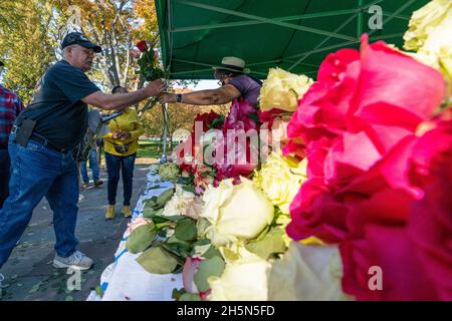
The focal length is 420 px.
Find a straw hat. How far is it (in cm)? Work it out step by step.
Position in the image: (232, 64)
Endpoints: (213, 66), (249, 70)
Apparent size = √((249 - 213)² + (70 - 66)²) = 36 px
True size ≈ 27.0 cm
Distance from the camera = focal length · true size / apparent size = 420 · 27.0 / 36 = 315.0 cm
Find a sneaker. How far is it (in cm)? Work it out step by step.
Position in the image: (73, 262)
Endpoints: (53, 262), (91, 261)
Apparent size = √((91 - 53)² + (262 - 261)²) = 38 px
True size ≈ 32.2 cm
Distance from the camera = focal length · true size / apparent size = 420 · 32.2 / 38 = 355.9 cm
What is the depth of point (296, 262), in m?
1.062
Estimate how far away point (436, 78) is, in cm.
97.0
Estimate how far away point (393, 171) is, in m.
0.938
